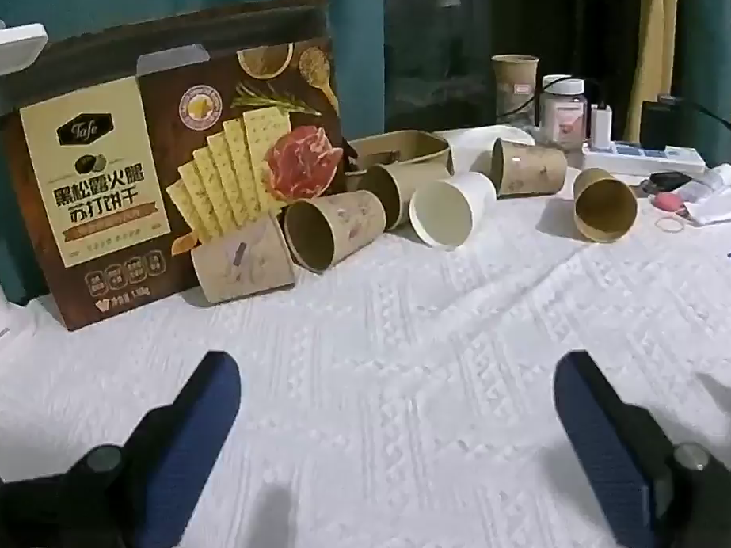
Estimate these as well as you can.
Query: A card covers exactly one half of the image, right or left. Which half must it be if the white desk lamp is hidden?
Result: Left
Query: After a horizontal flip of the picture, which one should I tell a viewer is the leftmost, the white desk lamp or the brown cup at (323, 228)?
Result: The brown cup
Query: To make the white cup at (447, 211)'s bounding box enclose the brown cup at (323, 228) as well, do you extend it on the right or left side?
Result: Left
